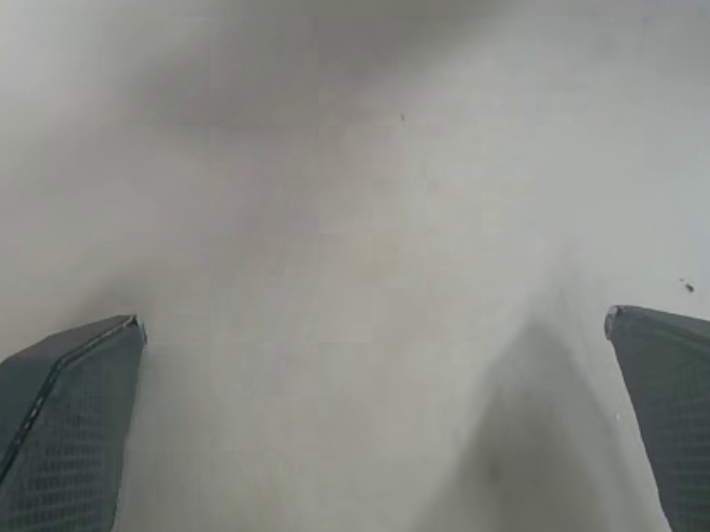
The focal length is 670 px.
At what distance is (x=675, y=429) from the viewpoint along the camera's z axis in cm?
8.3

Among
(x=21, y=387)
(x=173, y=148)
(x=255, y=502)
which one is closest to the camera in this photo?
(x=21, y=387)

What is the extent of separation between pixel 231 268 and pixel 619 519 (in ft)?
0.238

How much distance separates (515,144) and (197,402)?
8.7 centimetres

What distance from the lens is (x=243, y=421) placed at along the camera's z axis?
3.85 inches

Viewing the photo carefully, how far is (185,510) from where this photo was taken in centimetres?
8.7

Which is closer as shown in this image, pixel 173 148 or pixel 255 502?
pixel 255 502

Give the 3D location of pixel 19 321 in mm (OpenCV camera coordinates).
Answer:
(-52, 8, 100)

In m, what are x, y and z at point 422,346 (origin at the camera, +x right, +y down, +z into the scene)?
(0.011, 0.013, 0.111)

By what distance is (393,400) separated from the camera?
104mm

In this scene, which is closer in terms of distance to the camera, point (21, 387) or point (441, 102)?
point (21, 387)

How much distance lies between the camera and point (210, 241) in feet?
0.386

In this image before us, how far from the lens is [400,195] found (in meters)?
0.132

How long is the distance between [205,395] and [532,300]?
0.194 feet

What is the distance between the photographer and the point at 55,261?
0.107m

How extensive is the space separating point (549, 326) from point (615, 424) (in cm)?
2.0

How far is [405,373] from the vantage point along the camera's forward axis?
10.7 cm

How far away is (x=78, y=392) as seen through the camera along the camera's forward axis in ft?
0.236

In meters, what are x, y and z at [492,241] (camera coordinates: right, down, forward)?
(0.025, -0.004, 0.127)

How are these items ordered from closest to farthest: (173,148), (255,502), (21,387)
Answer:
(21,387)
(255,502)
(173,148)

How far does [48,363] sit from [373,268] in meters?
0.063

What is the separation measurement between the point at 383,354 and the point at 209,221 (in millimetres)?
40

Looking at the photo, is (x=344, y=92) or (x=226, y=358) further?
(x=344, y=92)
